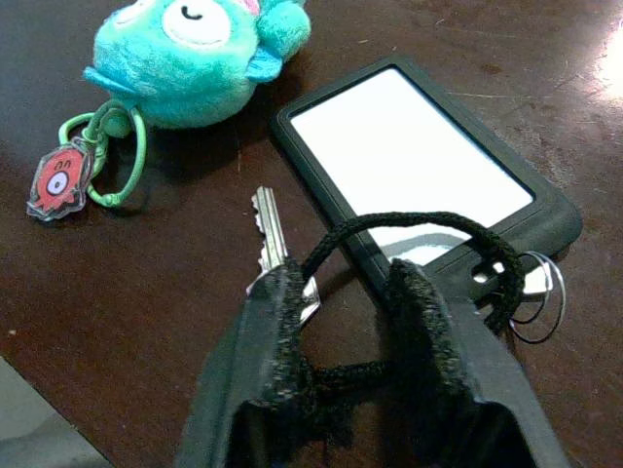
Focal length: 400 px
Question: Pixel (73, 107) and pixel (278, 260): which is further from the camera?
Answer: pixel (73, 107)

Question: Say how much deeper pixel (35, 140) sits than pixel (574, 358). (Unit: centimetres) Digits only.
Answer: 7.2

Question: How far is the key at (270, 234) from me, looking through this camera in centimetres? Digits only.
Answer: 13.4

Question: Of pixel (97, 408) and pixel (448, 142), is the latter farther from the camera?
Answer: Yep.

Question: How far from the camera would you say pixel (404, 107) is in centimetres? Digits only.
Answer: 15.3

Question: Report the point-to-point distance between the key at (270, 234) and pixel (35, 140). (Unit: centimetres) Digits only.
Answer: 12.7

